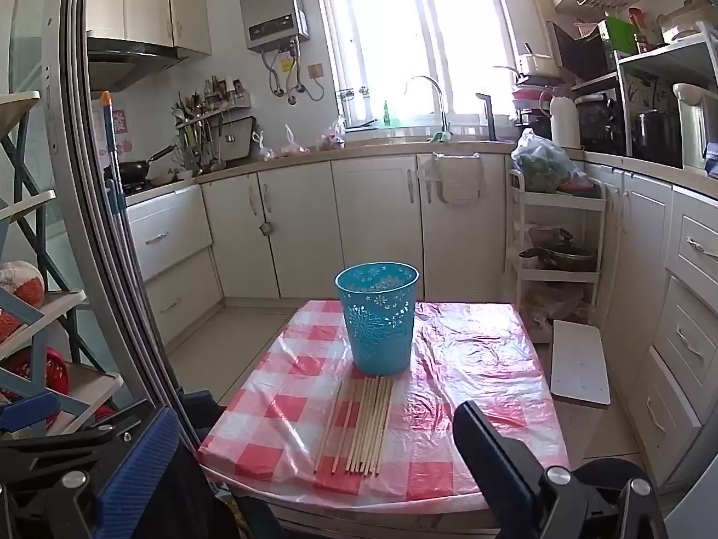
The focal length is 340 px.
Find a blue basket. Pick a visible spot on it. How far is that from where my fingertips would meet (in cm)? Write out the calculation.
Where the fingertips would meet: pixel (319, 406), depth ≈ 12.9 cm
Blue basket: pixel (378, 294), depth ≈ 47.1 cm
Forward = object depth - fingertip depth = 47.1 - 12.9 = 34.2 cm
Right of the fingertips ≈ 8.6 cm
Down from the fingertips ≈ -6.4 cm
Distance = √(forward² + right² + down²) = √(34.2² + 8.6² + (-6.4)²) = 35.8 cm
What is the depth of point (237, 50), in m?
1.63
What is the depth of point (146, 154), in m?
1.85
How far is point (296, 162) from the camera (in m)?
1.41
